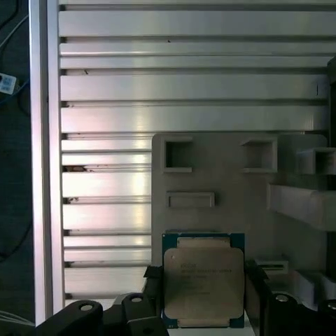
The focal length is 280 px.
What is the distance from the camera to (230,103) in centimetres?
34.1

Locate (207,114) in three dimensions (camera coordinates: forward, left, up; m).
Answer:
(0.341, -0.049, 0.066)

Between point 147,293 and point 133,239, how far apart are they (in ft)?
0.76

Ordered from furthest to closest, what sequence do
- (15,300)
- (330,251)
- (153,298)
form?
(15,300) > (330,251) > (153,298)

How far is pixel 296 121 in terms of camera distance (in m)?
0.34

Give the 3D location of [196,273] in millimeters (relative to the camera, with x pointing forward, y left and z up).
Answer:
(141, -15, -54)

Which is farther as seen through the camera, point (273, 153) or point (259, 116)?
point (259, 116)

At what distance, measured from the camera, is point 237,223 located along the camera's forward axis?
1.093 ft

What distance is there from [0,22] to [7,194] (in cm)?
70.7

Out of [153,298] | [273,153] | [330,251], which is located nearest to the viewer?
[153,298]

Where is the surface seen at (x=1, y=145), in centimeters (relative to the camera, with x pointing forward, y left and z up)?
(117.7, 68.2, 9.3)

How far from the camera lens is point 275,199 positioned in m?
0.31

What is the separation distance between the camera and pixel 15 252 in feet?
3.88

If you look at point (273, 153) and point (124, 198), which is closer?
point (273, 153)

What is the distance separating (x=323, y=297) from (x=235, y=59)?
300 millimetres

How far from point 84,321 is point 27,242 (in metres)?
1.25

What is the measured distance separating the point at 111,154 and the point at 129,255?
12.6 cm

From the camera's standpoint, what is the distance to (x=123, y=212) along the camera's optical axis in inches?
13.64

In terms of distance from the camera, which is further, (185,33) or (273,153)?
(185,33)

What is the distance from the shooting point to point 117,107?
346mm

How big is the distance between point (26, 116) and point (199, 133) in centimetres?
104.7

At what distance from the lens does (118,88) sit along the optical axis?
34.6 centimetres

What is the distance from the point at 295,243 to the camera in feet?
1.08
